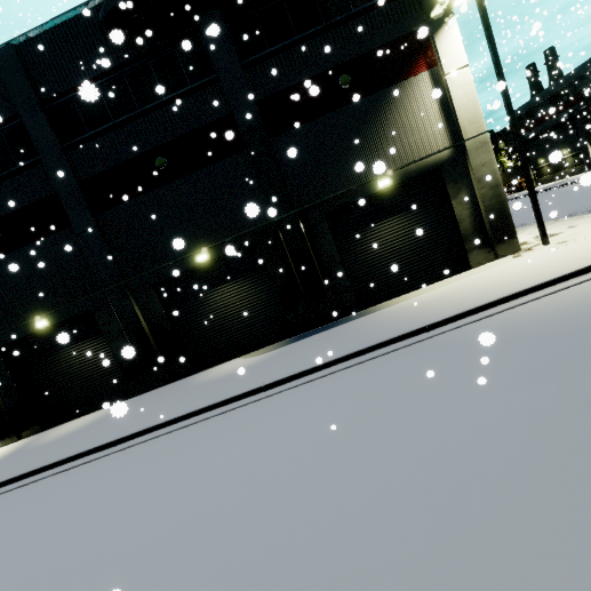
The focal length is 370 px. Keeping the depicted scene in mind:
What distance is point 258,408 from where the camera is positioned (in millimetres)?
9656

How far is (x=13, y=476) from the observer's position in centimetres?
1118

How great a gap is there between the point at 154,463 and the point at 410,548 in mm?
6934

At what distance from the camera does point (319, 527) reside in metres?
4.55

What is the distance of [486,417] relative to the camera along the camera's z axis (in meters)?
5.55

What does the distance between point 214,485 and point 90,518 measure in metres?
2.91

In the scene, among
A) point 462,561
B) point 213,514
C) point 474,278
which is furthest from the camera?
point 474,278

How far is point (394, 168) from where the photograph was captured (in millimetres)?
15282

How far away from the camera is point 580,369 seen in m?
5.89

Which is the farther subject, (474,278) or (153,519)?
(474,278)

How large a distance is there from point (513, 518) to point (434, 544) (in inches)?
33.8

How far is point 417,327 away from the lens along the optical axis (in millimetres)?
10380

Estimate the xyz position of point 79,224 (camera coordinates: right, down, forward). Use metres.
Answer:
(-9.11, -2.92, 15.59)

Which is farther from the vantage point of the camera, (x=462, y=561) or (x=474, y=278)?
(x=474, y=278)

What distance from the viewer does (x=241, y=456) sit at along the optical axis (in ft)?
24.0

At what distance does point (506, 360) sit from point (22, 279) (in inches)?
733

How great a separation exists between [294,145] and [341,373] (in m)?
9.83

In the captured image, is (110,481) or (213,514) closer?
(213,514)

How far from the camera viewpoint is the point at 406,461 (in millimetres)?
5218

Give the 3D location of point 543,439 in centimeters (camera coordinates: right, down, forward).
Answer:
(322, 188, 465)

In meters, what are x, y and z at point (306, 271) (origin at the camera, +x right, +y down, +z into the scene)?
(0.48, -0.95, 15.57)

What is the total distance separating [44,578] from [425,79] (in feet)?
60.4

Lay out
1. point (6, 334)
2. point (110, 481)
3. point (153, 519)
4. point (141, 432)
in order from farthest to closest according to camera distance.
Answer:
1. point (6, 334)
2. point (141, 432)
3. point (110, 481)
4. point (153, 519)
